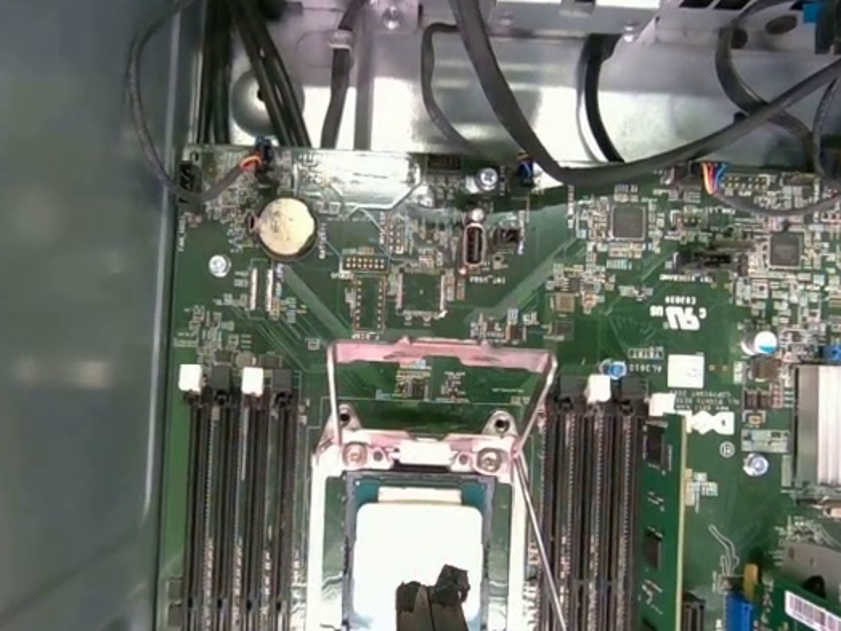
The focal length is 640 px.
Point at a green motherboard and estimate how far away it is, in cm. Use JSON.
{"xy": [673, 310], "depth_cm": 23.1}
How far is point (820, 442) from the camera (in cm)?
21.7
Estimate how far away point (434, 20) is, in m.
0.246
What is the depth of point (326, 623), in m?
0.222
